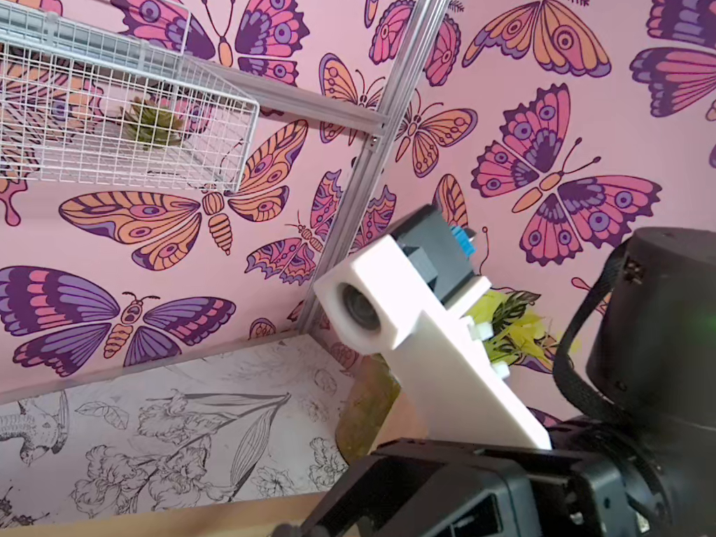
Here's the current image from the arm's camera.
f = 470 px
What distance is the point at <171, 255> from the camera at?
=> The camera is 64.7cm from the point at <171, 255>.
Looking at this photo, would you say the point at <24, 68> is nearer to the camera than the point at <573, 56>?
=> yes
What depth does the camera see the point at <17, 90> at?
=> The depth is 42.5cm.
